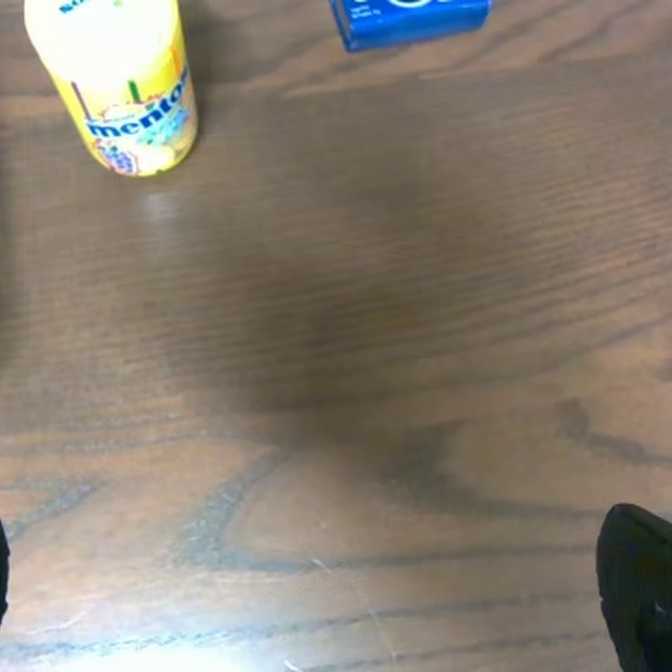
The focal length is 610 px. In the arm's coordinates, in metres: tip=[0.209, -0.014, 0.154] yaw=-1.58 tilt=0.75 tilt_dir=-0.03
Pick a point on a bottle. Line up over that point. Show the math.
Bottle: pixel (109, 47)
Where the gripper would land: (285, 542)
Error right in the image ≈ -0.067 m
Error up in the image ≈ 0.170 m
Image right, in the arm's axes = (cos(yaw), sin(yaw)) = (cos(-1.58), sin(-1.58)) = (-0.009, -1.000)
Image up, in the arm's axes = (-sin(yaw), cos(yaw)) = (1.000, -0.009)
Move = error right · image right + error up · image up = -0.067 · (-0.009, -1.000) + 0.170 · (1.000, -0.009) = (0.171, 0.065) m
Goal = tip + move = (0.209, -0.014) + (0.171, 0.065) = (0.380, 0.051) m
Distance to move = √(0.171² + 0.065²) = 0.183 m
Lined up already (within 0.02 m)? 0.183 ≥ 0.02, so no
